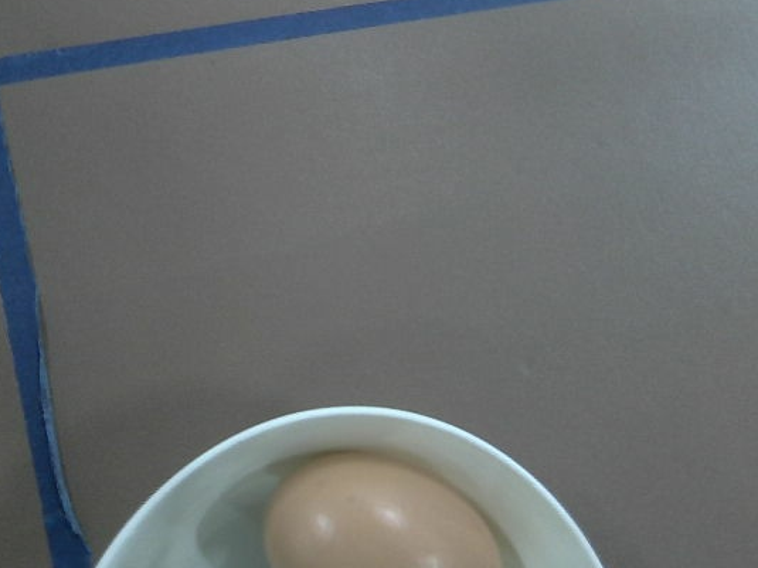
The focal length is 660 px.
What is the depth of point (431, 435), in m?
0.154
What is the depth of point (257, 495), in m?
0.165
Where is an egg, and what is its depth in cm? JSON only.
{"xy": [371, 543], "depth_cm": 14.7}
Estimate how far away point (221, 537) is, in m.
0.164
